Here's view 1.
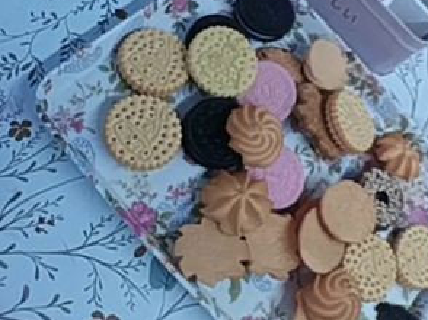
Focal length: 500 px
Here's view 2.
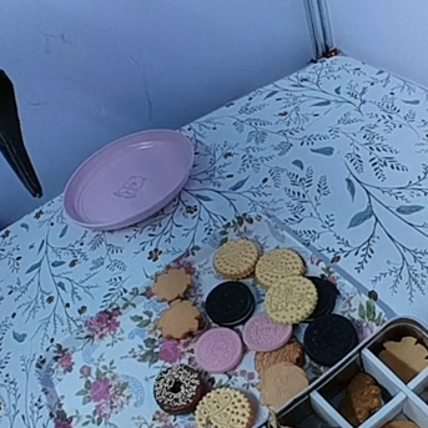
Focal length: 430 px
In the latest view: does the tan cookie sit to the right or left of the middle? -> right
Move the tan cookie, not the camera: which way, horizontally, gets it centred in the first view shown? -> right
